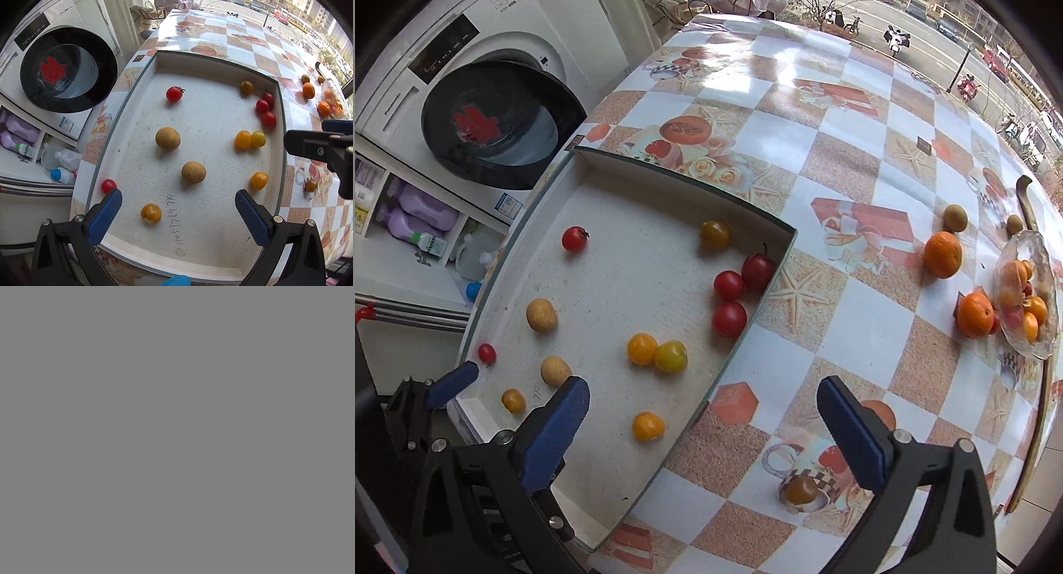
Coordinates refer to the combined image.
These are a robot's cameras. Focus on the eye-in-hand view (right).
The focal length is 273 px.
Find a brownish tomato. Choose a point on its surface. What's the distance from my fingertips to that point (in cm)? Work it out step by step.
Where the fingertips would meet: pixel (704, 376), depth ≈ 12.9 cm
Brownish tomato: pixel (715, 234), depth ≈ 18.1 cm
Ahead = object depth - fingertip depth = 18.1 - 12.9 = 5.2 cm
Right of the fingertips ≈ 0.8 cm
Down from the fingertips ≈ -8.2 cm
Distance = √(ahead² + right² + down²) = √(5.2² + 0.8² + (-8.2)²) = 9.7 cm
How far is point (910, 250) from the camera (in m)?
0.173
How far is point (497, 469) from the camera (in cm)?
4.8
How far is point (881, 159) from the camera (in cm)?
18.9
